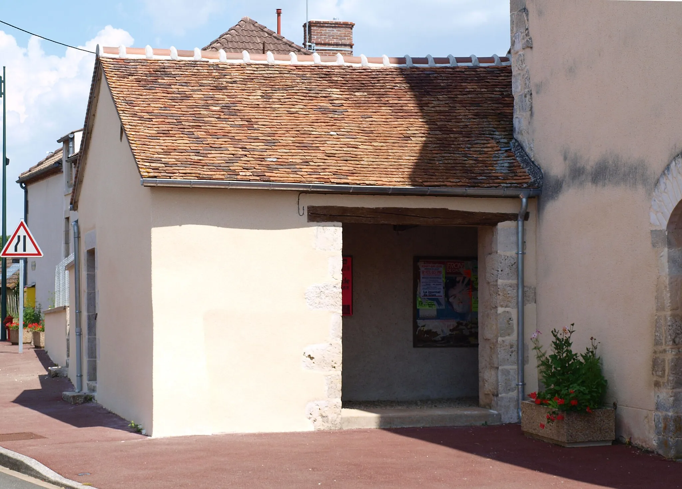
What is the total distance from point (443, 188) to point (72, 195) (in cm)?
681

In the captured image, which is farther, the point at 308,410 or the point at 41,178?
the point at 41,178

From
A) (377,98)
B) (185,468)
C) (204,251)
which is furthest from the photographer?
(377,98)

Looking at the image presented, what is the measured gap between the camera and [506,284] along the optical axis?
30.9 feet

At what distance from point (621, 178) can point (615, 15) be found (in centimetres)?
157

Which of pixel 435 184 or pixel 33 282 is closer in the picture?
pixel 435 184

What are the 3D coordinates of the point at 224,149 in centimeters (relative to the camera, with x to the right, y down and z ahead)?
(-122, -101, 909)

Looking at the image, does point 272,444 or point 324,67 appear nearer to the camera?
point 272,444

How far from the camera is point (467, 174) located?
932cm

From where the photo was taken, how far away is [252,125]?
31.6ft

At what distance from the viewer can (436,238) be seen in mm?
11539

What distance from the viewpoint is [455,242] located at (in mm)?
11562

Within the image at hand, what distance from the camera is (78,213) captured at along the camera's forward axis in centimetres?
1333

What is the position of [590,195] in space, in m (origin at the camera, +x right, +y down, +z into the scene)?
(2.44, -0.48, 8.45)

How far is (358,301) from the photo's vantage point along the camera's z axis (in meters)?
11.4

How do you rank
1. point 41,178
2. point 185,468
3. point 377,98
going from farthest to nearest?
point 41,178 > point 377,98 > point 185,468

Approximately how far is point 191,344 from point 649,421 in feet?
14.3

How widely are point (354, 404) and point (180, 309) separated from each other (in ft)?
9.94

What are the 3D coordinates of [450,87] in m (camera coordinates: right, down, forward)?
(1.39, -2.00, 10.98)

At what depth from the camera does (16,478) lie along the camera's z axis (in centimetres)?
678

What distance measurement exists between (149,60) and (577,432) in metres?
6.65

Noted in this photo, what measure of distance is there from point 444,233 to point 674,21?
4840 millimetres

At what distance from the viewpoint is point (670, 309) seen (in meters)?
7.29
